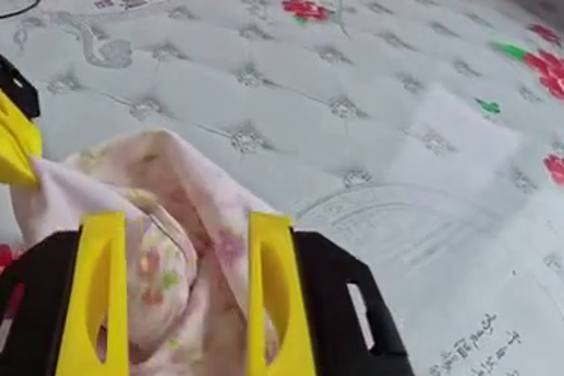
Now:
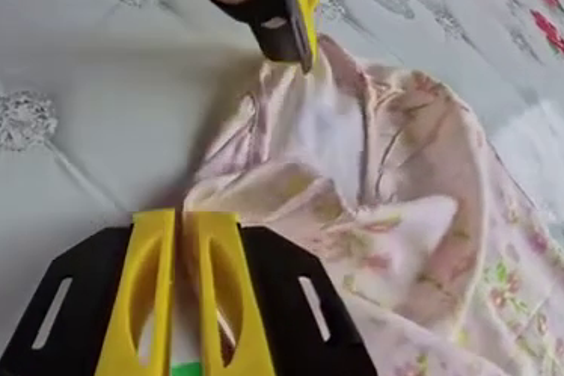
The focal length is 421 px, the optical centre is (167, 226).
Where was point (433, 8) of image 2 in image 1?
[154, 49]
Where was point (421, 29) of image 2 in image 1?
[135, 70]
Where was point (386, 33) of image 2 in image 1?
[101, 84]
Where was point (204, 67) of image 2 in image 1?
out of view
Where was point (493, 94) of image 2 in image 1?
[197, 83]
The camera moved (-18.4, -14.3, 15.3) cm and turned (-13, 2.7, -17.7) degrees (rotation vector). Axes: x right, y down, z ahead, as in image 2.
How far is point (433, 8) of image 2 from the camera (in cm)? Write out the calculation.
Same point in image 1: (154, 49)
Lens distortion: too large to triangulate
Depth by eye ~ 29.5 cm
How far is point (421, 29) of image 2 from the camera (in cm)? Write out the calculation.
Same point in image 1: (135, 70)
Lens distortion: too large to triangulate
Depth by eye ~ 27.5 cm
